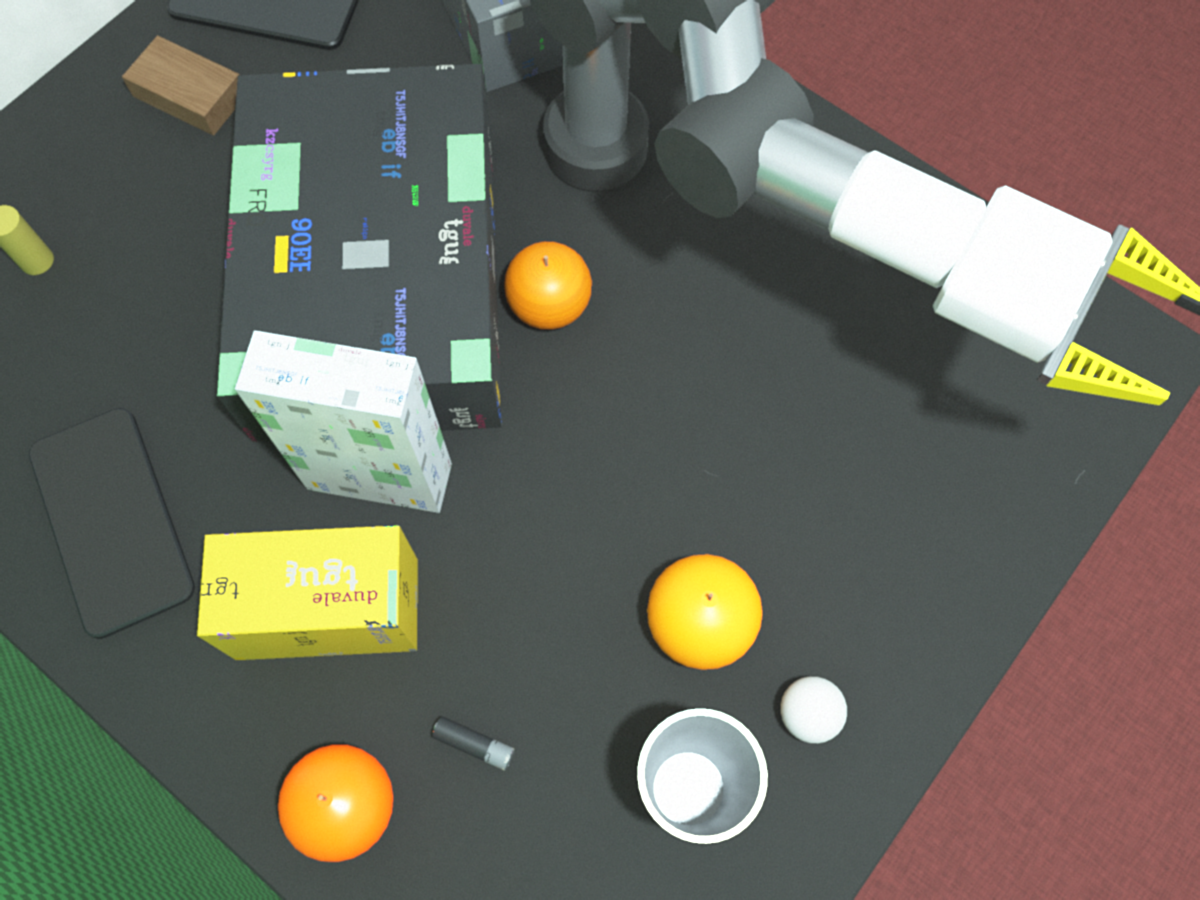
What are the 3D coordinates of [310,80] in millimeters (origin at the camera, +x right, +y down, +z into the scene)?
(-203, -259, 787)

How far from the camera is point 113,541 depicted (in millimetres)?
738

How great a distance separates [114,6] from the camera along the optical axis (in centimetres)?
102.8

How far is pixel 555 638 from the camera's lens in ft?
2.38

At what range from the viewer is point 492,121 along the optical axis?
0.87 m

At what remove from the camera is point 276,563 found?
2.174 ft

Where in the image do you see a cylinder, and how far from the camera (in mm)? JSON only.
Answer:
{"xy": [23, 243], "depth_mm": 787}

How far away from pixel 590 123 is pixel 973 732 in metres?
1.05

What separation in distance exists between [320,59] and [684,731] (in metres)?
0.60

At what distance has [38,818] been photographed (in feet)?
2.72

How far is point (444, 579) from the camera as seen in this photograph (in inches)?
29.09

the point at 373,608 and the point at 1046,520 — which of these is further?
the point at 1046,520

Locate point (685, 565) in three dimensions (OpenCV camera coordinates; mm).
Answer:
(52, 71, 686)

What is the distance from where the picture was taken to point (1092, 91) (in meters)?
1.86

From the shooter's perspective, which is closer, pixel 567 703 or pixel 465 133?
pixel 567 703

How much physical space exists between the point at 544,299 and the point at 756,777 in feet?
1.12

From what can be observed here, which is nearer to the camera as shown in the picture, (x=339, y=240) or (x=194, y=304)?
(x=339, y=240)

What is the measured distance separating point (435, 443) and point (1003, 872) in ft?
3.58

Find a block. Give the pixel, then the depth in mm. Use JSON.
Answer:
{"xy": [183, 85], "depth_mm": 852}
